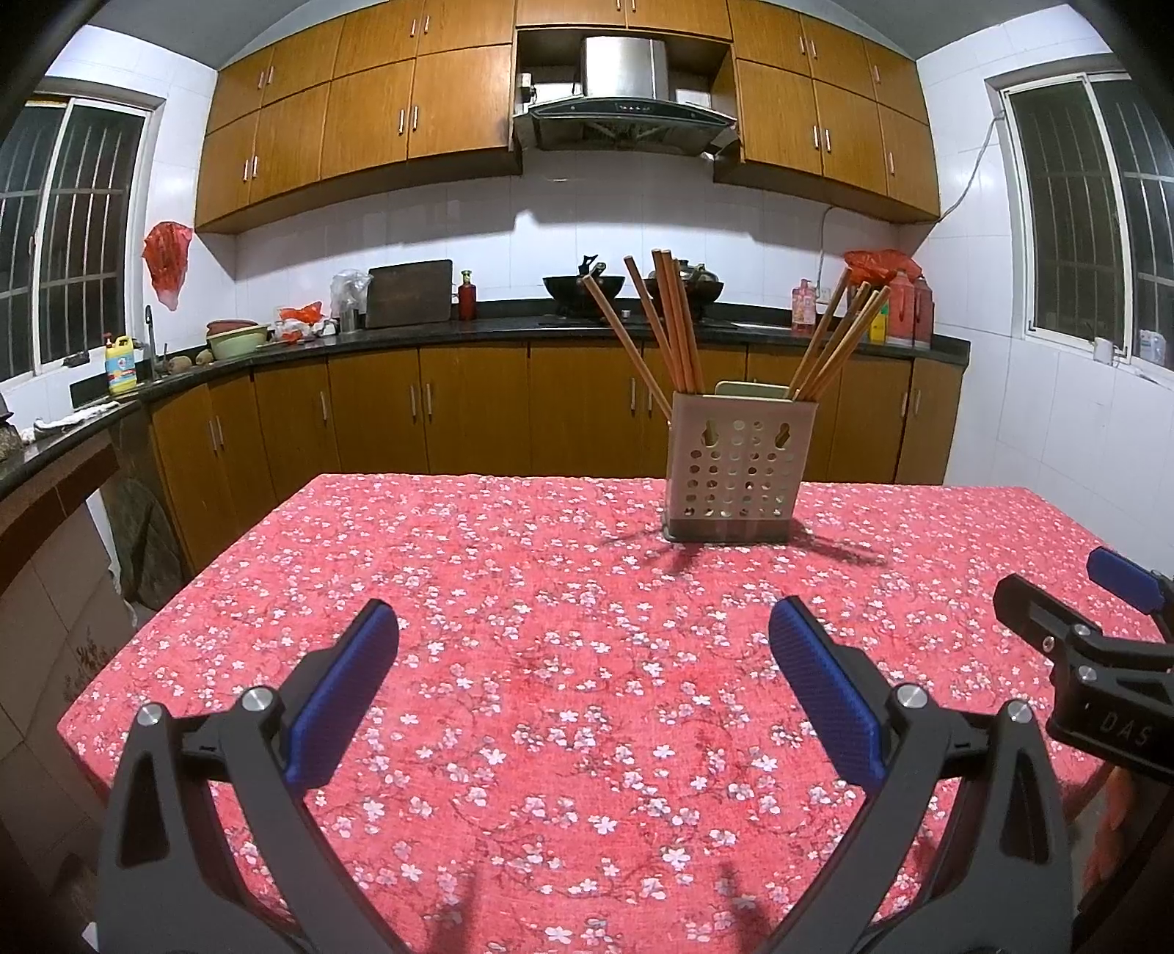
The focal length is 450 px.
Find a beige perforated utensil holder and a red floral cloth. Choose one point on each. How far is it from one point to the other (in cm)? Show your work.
Beige perforated utensil holder: at (735, 445), depth ≈ 38.3 cm
Red floral cloth: at (585, 756), depth ≈ 20.6 cm
Difference across the image ≈ 22.1 cm
Depth difference = 38.3 - 20.6 = 17.7 cm
Total distance = √(difference across the image² + depth difference²) = √(22.1² + 17.7²) = 28.3 cm
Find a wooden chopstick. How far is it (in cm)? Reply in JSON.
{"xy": [617, 326], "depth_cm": 35.7}
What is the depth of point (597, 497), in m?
0.51
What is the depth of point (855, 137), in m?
1.29
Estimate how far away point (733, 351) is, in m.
1.47
